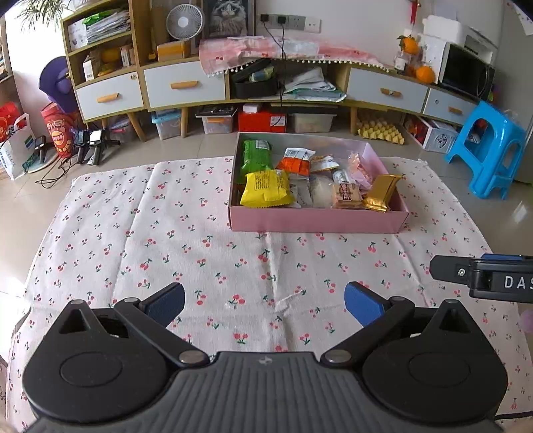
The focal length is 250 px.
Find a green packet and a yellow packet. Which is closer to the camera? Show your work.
Green packet: at (256, 155), depth ≈ 36.5 cm
Yellow packet: at (267, 188), depth ≈ 28.8 cm
Compare the depths: 28.8 < 36.5
Closer to the camera: yellow packet
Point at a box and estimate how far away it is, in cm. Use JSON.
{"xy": [435, 136], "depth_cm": 109.9}
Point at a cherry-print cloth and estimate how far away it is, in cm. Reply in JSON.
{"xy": [130, 232], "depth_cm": 32.2}
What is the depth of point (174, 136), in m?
1.150
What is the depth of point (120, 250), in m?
0.301
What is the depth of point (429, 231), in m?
0.340
